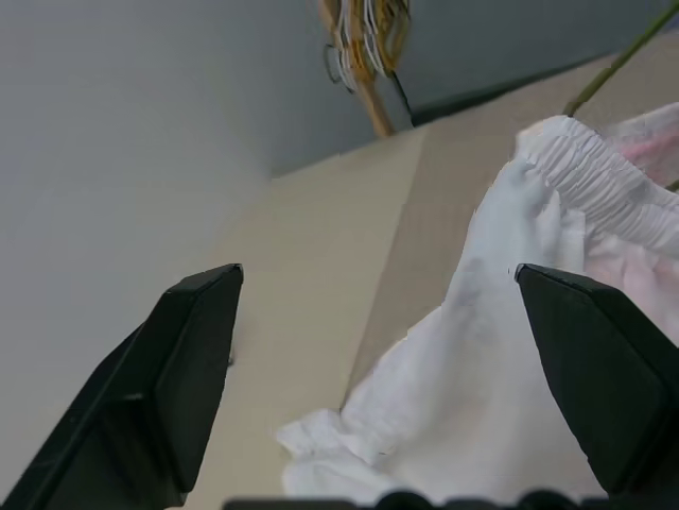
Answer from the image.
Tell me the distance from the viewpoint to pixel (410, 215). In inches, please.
20.4 inches.
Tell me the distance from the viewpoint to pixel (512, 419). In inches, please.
8.6 inches.
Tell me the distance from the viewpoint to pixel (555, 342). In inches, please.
3.5 inches.
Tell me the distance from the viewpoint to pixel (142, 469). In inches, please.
2.5 inches.
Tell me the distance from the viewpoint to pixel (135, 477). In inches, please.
2.5 inches.
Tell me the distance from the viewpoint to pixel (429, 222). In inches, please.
19.0 inches.
